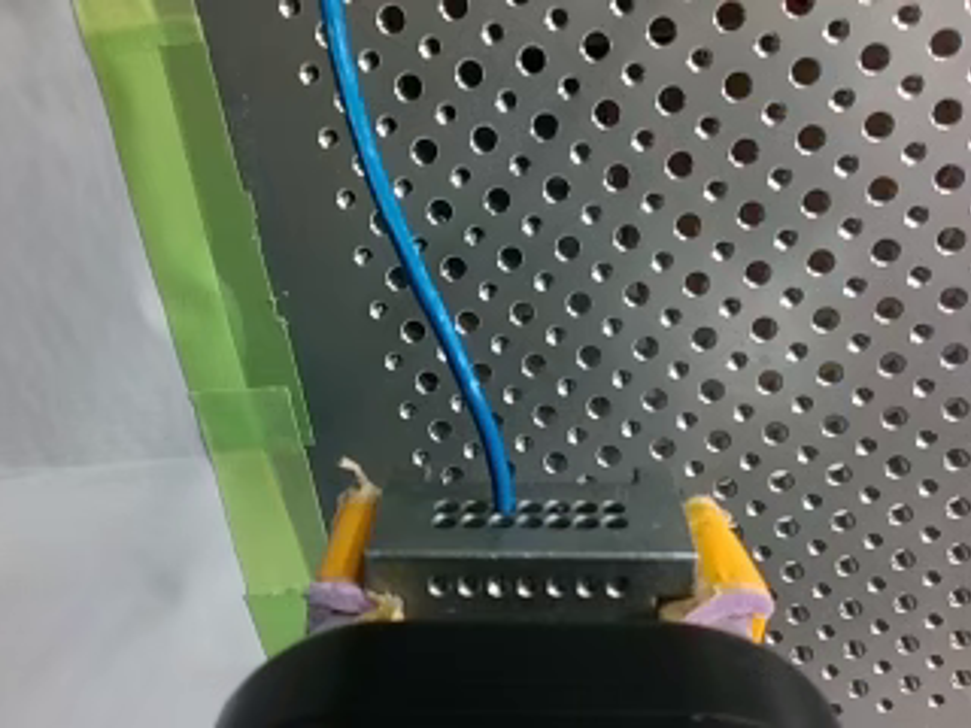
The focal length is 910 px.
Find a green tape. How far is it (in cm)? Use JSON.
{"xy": [144, 34], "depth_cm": 28.4}
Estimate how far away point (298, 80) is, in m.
0.287
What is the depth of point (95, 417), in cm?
34.5
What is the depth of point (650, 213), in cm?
29.6
